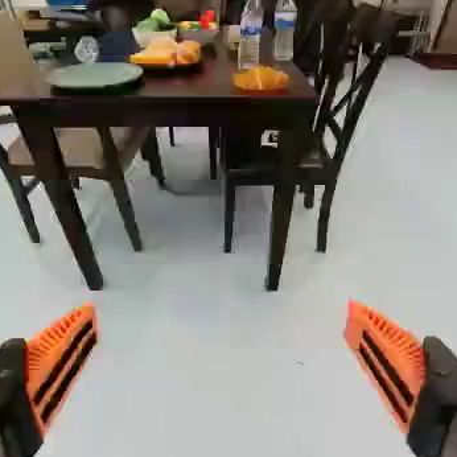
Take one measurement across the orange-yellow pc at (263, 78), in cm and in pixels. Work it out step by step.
Physical size ≈ 13.7 cm
Endpoints: (233, 78), (288, 78)
Apparent size = 288 - 233 = 55 px
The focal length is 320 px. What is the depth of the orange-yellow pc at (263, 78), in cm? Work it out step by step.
Distance from the camera = focal length * physical size / apparent size = 320 * 13.7 / 55 = 79.7 cm
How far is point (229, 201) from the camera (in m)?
1.18
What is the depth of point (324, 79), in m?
1.39
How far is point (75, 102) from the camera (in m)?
0.74
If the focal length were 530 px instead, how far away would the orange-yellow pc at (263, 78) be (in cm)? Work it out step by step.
Distance from the camera = focal length * physical size / apparent size = 530 * 13.7 / 55 = 132.0 cm
